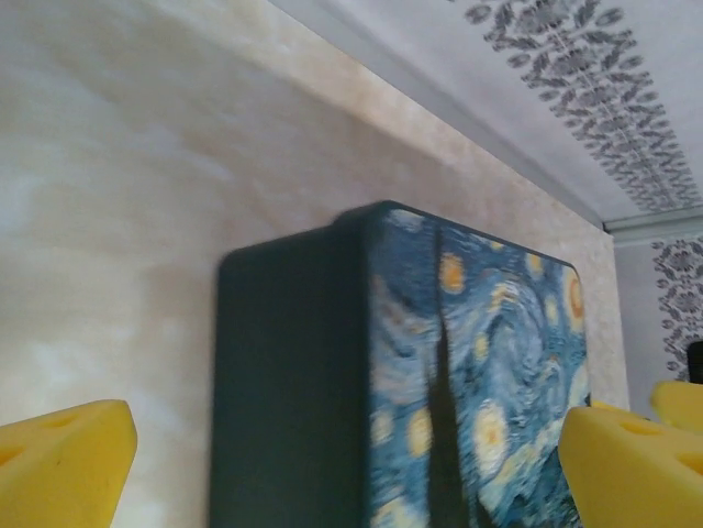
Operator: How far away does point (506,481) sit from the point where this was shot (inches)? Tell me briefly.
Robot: The range from the camera to point (506,481) is 5.6 in.
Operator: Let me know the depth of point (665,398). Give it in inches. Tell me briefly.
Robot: Looking through the camera, point (665,398) is about 7.4 in away.
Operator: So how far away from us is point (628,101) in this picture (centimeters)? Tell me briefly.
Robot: In camera coordinates, point (628,101) has a depth of 35.6 cm.
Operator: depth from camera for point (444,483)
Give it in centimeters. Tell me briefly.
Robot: Along the camera's viewing axis, point (444,483) is 11.7 cm out.
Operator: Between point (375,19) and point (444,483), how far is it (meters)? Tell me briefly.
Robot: Straight-line distance, point (444,483) to point (375,19): 0.246 m.
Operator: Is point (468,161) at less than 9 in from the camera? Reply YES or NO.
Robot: NO
